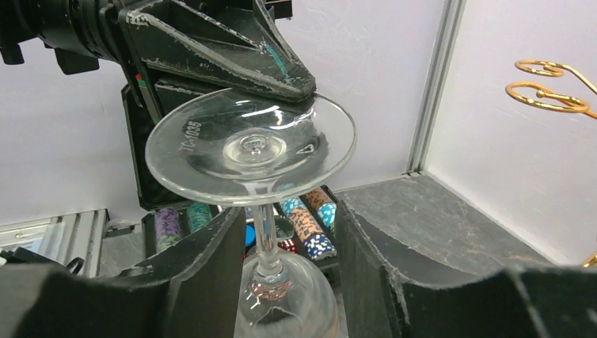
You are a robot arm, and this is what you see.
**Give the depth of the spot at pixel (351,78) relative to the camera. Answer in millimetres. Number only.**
715

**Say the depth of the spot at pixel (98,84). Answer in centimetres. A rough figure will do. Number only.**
54

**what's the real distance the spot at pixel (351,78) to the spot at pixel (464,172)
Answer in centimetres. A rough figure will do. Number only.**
33

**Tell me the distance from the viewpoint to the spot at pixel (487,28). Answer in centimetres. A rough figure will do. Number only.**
67

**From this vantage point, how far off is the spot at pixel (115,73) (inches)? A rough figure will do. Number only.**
21

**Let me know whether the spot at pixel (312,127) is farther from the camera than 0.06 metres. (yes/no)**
yes

